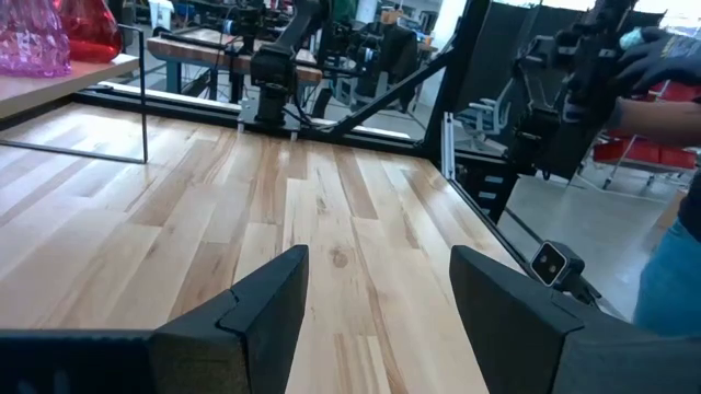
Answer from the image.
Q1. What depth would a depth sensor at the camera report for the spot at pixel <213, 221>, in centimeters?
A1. 42.2 cm

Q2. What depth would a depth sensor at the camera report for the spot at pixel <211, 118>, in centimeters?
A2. 72.3 cm

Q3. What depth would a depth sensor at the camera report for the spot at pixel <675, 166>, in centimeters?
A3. 394.5 cm

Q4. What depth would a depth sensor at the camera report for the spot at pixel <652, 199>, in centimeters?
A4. 407.2 cm

